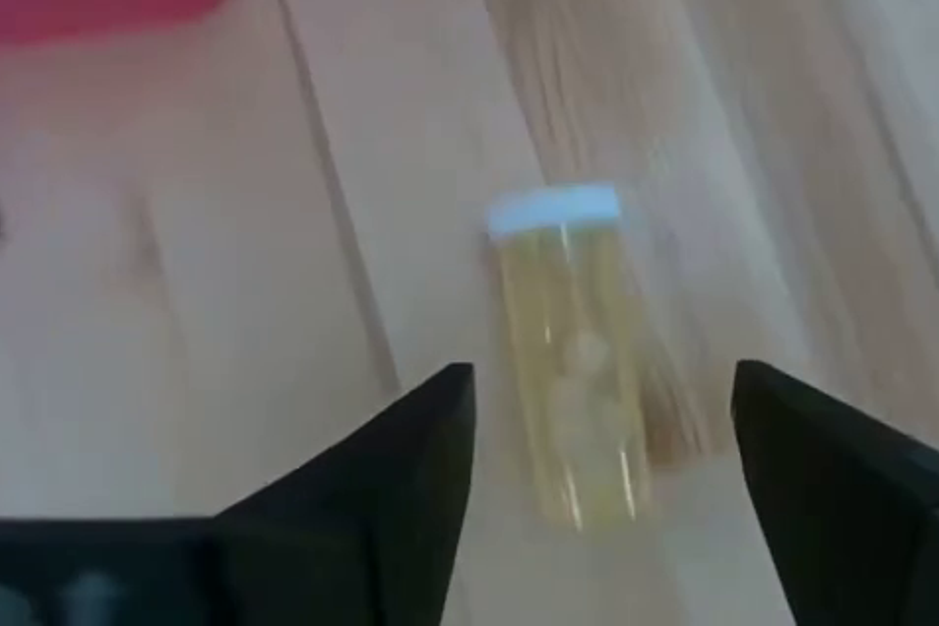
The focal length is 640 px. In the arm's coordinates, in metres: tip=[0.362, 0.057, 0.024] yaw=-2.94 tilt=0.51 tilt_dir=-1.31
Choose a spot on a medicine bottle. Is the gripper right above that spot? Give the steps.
Medicine bottle: at (575, 380)
Where the gripper would land: (574, 384)
Offset right in the picture ≈ 0.000 m
Offset up in the picture ≈ 0.001 m
Picture right, in the arm's axes = (cos(yaw), sin(yaw)) = (cos(-2.94), sin(-2.94)) = (-0.980, -0.200)
Picture up, in the arm's axes = (-sin(yaw), cos(yaw)) = (0.200, -0.980)
Move = offset right * picture right + offset up * picture up = 0.000 * (-0.980, -0.200) + 0.001 * (0.200, -0.980) = (0.000, -0.001) m
Target = tip + move = (0.362, 0.057) + (0.000, -0.001) = (0.362, 0.056) m
Length of the move = sqrt(0.000^2 + (-0.001)^2) = 0.001 m
Lined up (within 0.02 m)? 0.001 < 0.02, so yes
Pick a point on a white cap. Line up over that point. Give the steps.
White cap: at (554, 213)
Where the gripper would land: (574, 384)
Offset right in the picture ≈ -0.004 m
Offset up in the picture ≈ 0.036 m
Picture right, in the arm's axes = (cos(yaw), sin(yaw)) = (cos(-2.94), sin(-2.94)) = (-0.980, -0.200)
Picture up, in the arm's axes = (-sin(yaw), cos(yaw)) = (0.200, -0.980)
Move = offset right * picture right + offset up * picture up = -0.004 * (-0.980, -0.200) + 0.036 * (0.200, -0.980) = (0.011, -0.034) m
Target = tip + move = (0.362, 0.057) + (0.011, -0.034) = (0.373, 0.023) m
Length of the move = sqrt(0.011^2 + (-0.034)^2) = 0.036 m
Lined up to begin with (within 0.02 m)? 0.036 >= 0.02, so no
